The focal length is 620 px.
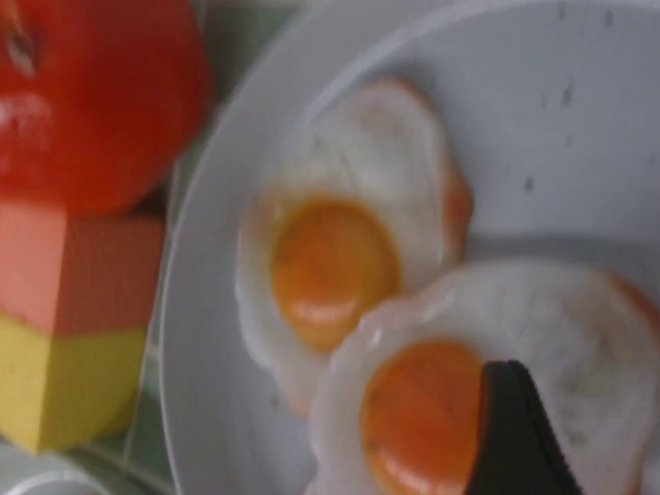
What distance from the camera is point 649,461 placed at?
5.10 inches

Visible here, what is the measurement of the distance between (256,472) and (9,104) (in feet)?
0.378

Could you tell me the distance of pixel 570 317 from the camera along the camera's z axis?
0.132 meters

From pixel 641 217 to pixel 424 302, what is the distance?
52mm

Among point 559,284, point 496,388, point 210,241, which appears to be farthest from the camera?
point 210,241

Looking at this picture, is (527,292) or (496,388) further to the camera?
(527,292)

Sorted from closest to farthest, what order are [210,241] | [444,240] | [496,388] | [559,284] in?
1. [496,388]
2. [559,284]
3. [444,240]
4. [210,241]

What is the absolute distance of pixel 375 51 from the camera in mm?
168

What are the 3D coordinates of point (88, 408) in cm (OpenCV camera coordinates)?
(-7.6, 5.1, 20.3)

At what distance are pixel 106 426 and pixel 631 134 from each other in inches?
7.03

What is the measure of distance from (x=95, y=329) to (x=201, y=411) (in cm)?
4.3

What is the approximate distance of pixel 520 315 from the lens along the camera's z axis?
0.136m

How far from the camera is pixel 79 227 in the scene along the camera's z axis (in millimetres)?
188

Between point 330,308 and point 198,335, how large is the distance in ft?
0.156

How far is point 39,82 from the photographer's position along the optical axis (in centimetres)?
14.6

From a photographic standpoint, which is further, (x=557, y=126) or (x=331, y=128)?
(x=331, y=128)

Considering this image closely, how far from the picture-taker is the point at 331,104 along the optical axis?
0.570ft

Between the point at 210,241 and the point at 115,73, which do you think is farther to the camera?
the point at 210,241

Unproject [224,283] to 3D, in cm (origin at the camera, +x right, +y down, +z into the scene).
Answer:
(-3.2, 1.1, 19.0)

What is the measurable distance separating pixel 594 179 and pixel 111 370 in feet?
0.516

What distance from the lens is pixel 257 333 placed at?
184 millimetres

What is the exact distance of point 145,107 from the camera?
16.1 centimetres

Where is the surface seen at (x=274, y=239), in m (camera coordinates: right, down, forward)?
(-0.016, -0.002, 0.180)
